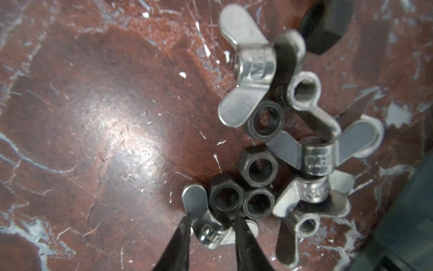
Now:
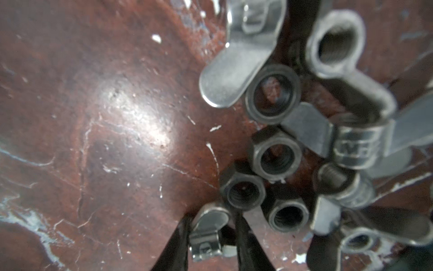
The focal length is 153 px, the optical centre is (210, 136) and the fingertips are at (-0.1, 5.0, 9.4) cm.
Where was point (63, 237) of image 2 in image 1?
[64, 247]
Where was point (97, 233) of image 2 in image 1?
[102, 241]
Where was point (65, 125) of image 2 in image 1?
[94, 136]
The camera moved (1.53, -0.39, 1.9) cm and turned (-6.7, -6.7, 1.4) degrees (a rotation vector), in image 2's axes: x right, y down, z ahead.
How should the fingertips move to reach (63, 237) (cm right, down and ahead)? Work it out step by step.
Same point in image 1: (64, 247)
Lens distortion: small
Corrected for the turn = (64, 247) rotated by (6.7, 6.7, -1.4) degrees = (105, 216)
Shift in x = 105 - 63 = 42 px
Pixels from centre = 105 - 210 = -105 px
Depth = (focal length * move right - pixels from centre * move ahead) / shift = (153 * 1.53 - (-105) * 1.9) / 42 = (234.09 - (-199.5)) / 42 = 433.59 / 42 = 10.3 cm
Right of the camera ~ -10.0 cm
Down from the camera ~ 6.4 cm
Offset = (right, down, depth) - fingertips = (-10.0, 6.4, 10.3) - (-0.1, 5.0, 9.4) = (-9.9, 1.4, 0.9) cm
Between the fingers? no
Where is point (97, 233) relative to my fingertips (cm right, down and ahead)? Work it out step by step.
Same point in image 1: (102, 241)
Lens distortion: small
Corrected for the turn = (102, 241) rotated by (6.7, 6.7, -1.4) degrees = (135, 213)
Shift in x = 135 - 97 = 38 px
Pixels from centre = 135 - 210 = -75 px
Depth = (focal length * move right - pixels from centre * move ahead) / shift = (153 * 1.53 - (-75) * 1.9) / 38 = (234.09 - (-142.5)) / 38 = 376.59 / 38 = 9.9 cm
Right of the camera ~ -7.3 cm
Down from the camera ~ 5.9 cm
Offset = (right, down, depth) - fingertips = (-7.3, 5.9, 9.9) - (-0.1, 5.0, 9.4) = (-7.2, 0.9, 0.5) cm
Between the fingers? no
